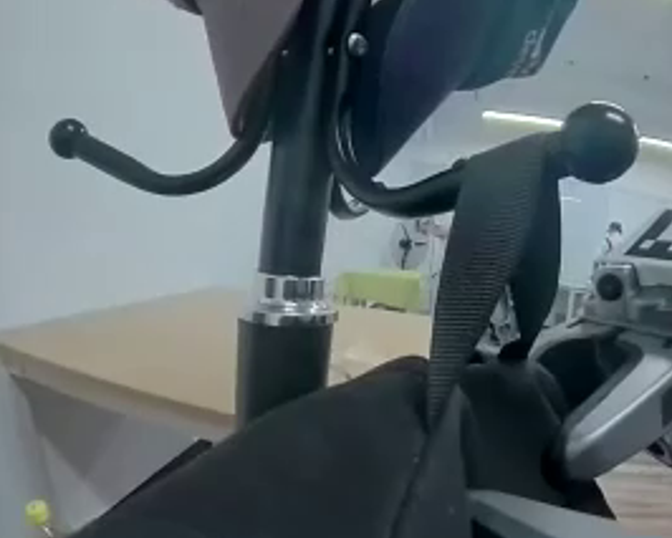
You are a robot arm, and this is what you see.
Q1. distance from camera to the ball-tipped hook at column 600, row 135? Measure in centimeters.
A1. 8.6

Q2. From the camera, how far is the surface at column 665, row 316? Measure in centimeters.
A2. 16.6

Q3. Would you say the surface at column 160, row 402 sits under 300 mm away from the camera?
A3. no

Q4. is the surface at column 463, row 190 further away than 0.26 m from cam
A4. no

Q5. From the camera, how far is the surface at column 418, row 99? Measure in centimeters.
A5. 15.0

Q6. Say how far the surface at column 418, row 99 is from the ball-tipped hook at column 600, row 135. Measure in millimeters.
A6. 81

